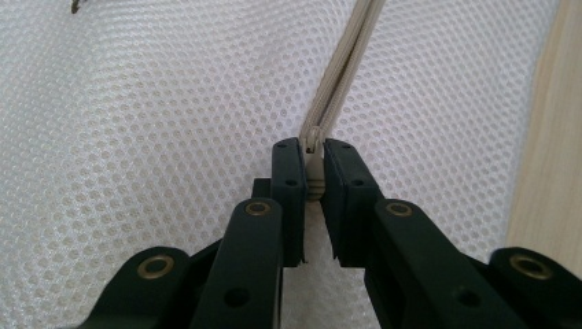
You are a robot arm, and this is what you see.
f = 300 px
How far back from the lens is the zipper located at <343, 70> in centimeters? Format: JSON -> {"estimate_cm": 13}
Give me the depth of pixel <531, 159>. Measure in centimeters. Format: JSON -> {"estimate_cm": 13}
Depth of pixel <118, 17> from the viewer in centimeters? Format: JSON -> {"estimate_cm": 13}
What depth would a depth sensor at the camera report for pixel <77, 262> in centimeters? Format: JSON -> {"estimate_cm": 10}
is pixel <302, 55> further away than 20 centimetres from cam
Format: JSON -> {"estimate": false}
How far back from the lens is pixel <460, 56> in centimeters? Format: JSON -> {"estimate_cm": 14}
